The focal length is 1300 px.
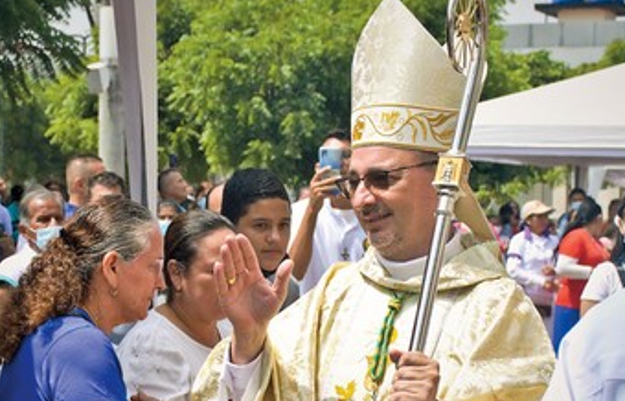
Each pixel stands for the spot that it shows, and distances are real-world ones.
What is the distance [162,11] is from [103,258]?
19.7 metres

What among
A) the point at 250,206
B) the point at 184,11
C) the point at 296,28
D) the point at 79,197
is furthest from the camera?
the point at 184,11

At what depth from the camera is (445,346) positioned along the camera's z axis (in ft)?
10.6

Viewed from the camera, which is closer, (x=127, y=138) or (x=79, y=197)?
(x=127, y=138)

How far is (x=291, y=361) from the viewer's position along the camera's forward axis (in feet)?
11.1

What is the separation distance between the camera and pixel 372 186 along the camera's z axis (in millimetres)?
3348

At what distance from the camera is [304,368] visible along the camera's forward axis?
3.36 m

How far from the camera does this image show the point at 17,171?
103 ft

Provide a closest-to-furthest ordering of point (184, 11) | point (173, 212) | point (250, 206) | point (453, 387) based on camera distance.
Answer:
point (453, 387), point (250, 206), point (173, 212), point (184, 11)

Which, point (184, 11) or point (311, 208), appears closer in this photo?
point (311, 208)

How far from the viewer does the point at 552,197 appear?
137 ft

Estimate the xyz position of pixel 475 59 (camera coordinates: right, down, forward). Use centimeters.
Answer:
(36, -31, 285)

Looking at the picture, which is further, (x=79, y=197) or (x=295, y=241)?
(x=79, y=197)

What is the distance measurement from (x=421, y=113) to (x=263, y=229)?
171 centimetres

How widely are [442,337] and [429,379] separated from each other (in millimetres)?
523

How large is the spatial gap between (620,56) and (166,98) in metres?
17.6

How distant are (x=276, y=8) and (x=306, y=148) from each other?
404cm

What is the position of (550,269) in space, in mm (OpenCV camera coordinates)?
(2233, 647, 12146)

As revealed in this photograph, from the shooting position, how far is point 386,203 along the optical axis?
3348 mm

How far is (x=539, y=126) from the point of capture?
29.0 feet

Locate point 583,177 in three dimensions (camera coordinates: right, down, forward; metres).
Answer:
(4.69, -0.40, 22.48)

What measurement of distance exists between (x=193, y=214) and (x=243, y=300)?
955 millimetres

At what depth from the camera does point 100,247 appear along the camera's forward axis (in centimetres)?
341
